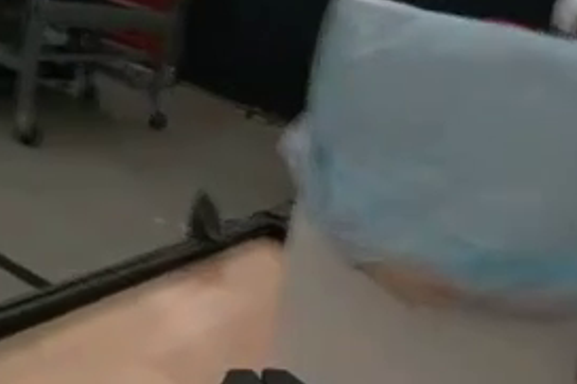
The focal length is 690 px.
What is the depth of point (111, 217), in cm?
289.5
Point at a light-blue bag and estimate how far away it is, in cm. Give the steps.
Location: (548, 170)
Endpoints: (509, 302), (561, 40)
Apparent size = √((561 - 509)² + (302 - 40)²) = 267 px
True size ≈ 11.6 cm
Depth = focal length · true size / apparent size = 690 · 11.6 / 267 = 30.0 cm
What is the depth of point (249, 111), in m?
5.231
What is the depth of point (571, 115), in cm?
28.4
